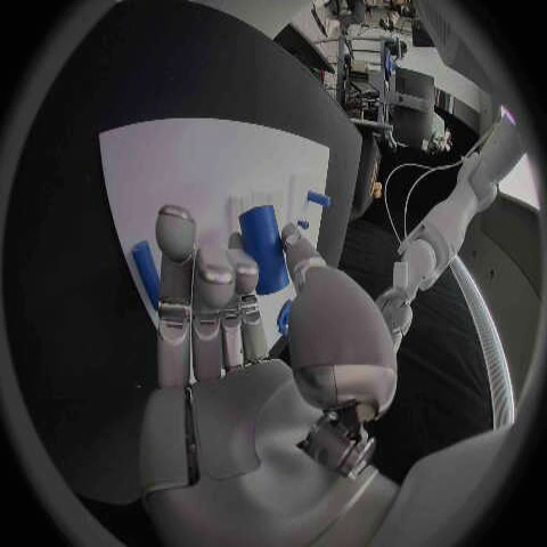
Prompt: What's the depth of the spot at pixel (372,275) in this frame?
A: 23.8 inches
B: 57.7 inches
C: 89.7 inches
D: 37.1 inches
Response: B: 57.7 inches

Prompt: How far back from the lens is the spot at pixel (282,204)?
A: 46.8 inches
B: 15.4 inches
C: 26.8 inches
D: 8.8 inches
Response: D: 8.8 inches

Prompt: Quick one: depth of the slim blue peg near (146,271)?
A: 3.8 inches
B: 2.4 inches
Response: A: 3.8 inches

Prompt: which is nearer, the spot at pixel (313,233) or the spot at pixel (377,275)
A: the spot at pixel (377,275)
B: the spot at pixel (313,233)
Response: B: the spot at pixel (313,233)

